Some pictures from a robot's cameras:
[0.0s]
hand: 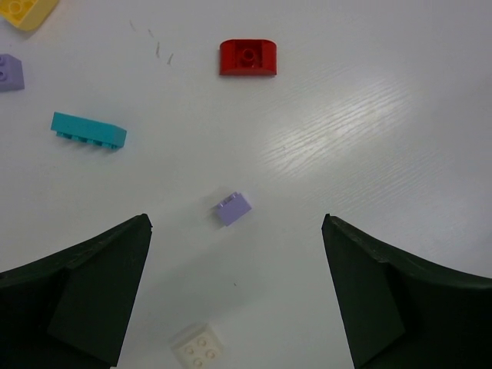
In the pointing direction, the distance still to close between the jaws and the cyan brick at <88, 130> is 15.7cm.
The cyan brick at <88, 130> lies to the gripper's left.
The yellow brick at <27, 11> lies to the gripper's left.
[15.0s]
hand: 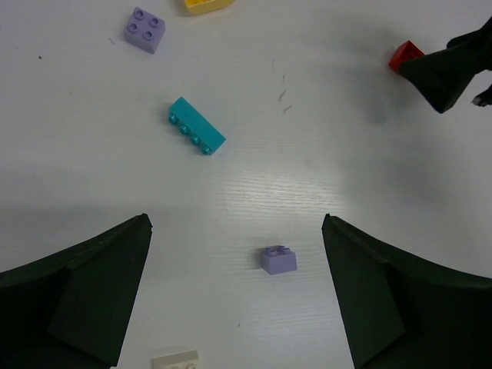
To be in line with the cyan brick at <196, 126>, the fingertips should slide 4.5cm left.
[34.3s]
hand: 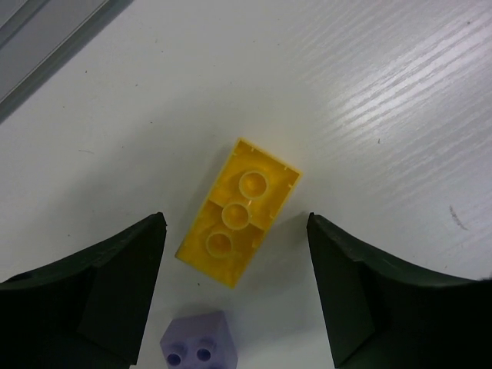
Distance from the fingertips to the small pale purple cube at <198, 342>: 6.2cm.
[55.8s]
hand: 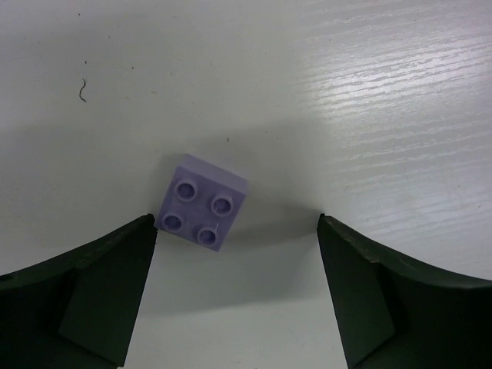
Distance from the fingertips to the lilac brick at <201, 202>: 2.9cm.
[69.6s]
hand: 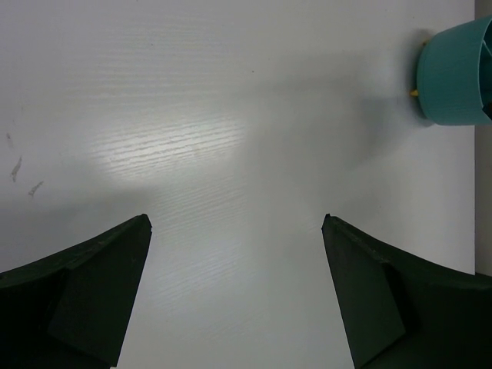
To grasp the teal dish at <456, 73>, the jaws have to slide right.
